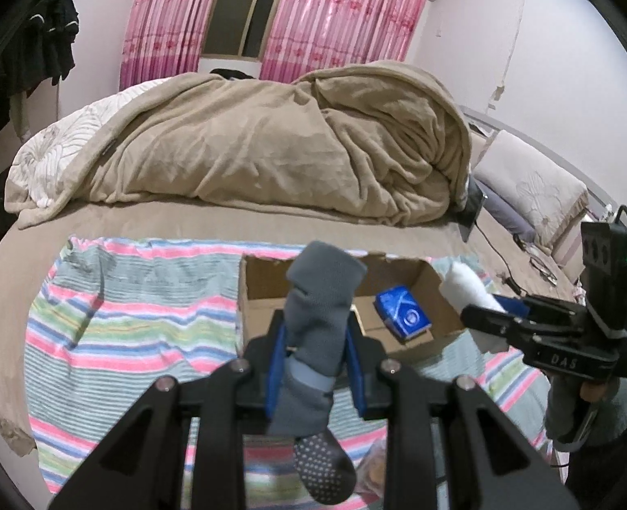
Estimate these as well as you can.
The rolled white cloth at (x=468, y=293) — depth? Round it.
7 in

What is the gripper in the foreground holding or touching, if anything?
It is holding a grey, sock-like cloth item with a dotted dark end.

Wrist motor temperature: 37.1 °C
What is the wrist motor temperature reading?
37.1 °C

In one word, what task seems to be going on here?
Packing

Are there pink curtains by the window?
Yes, there are.

